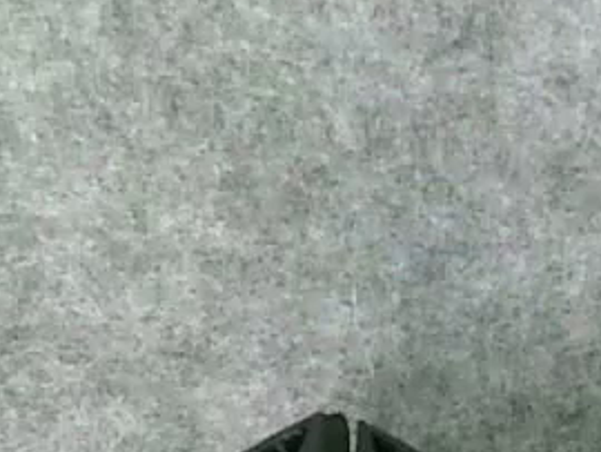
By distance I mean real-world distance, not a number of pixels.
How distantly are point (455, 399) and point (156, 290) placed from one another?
43mm

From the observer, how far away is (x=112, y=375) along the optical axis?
139 millimetres

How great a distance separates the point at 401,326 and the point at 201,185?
34 millimetres

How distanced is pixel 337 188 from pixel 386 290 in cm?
1.6

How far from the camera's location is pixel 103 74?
146 mm

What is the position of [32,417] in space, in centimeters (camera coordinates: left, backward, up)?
(3.6, -14.0, -2.6)

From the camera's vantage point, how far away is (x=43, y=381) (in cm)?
14.0

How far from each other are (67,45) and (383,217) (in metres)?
0.051

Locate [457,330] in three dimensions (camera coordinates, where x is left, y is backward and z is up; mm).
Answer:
(-21, -131, -14)

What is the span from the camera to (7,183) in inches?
5.73

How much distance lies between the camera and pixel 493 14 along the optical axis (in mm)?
138

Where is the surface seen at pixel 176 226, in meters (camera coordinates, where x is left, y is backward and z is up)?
(0.017, -0.140, 0.000)

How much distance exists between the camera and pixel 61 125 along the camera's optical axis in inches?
5.74

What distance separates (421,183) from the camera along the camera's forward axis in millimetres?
136

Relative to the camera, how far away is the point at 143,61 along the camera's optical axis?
0.477ft

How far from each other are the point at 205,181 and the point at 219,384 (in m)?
0.028

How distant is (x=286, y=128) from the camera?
0.461 ft

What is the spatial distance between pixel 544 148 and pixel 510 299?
21 mm
